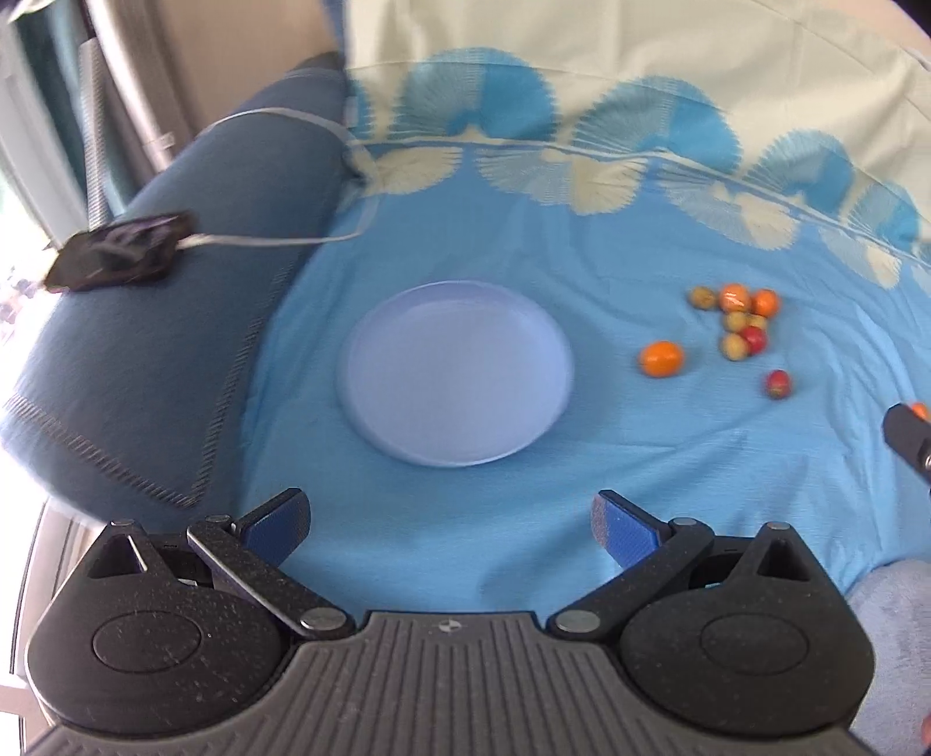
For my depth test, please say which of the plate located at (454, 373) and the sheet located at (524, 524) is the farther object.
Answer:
That's the plate.
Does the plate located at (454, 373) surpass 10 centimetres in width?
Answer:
yep
